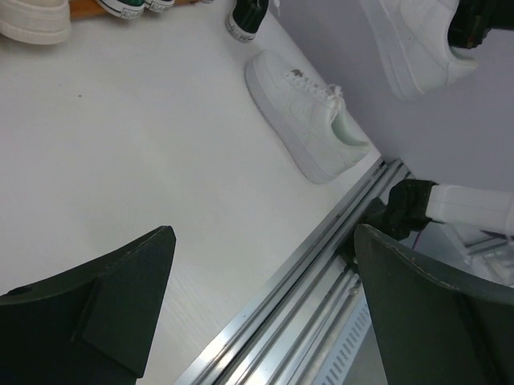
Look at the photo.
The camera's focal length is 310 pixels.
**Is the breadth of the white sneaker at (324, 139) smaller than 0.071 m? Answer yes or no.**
No

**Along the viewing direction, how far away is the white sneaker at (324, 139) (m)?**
0.518 m

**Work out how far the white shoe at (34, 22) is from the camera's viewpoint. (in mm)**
332 mm

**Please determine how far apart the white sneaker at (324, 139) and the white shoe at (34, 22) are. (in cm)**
40.4 cm

